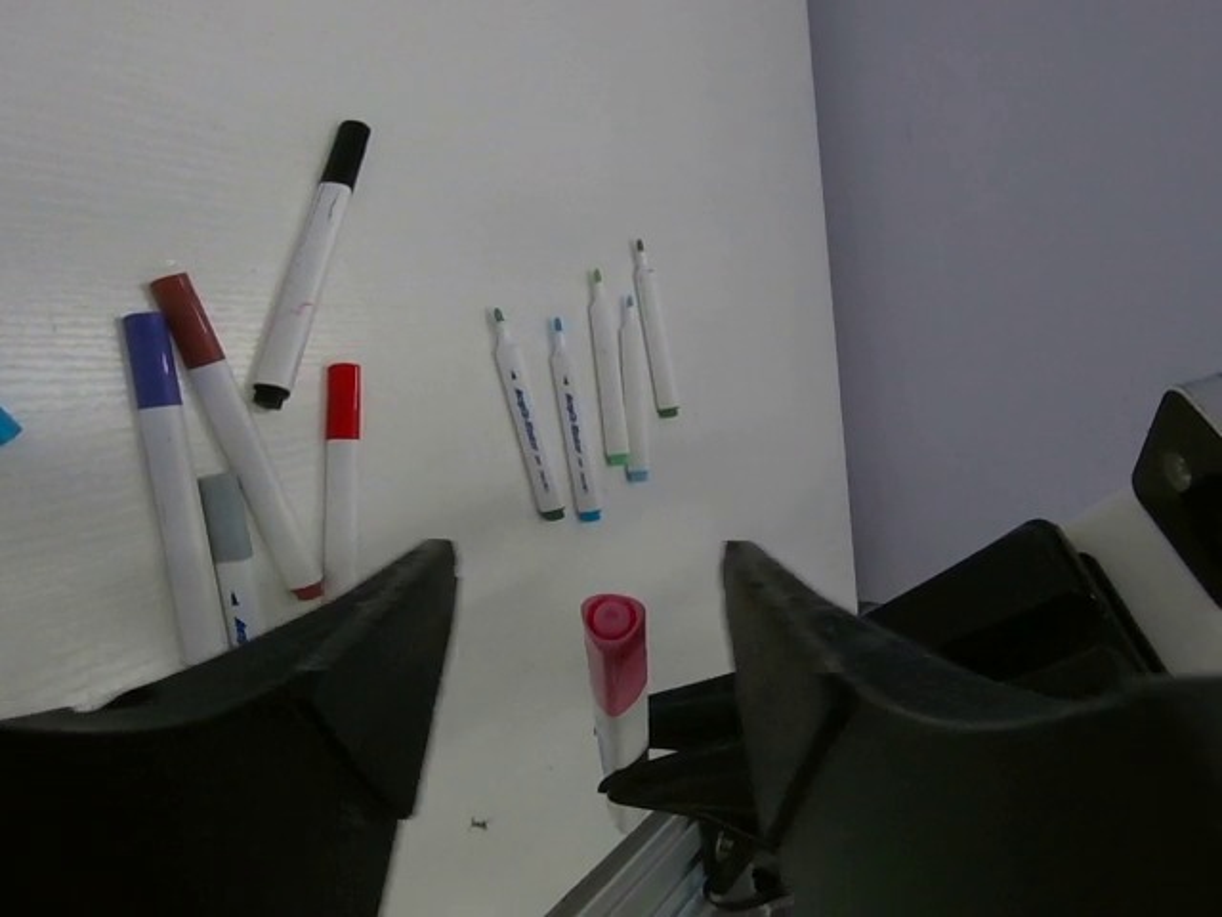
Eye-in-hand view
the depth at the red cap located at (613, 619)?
0.15 m

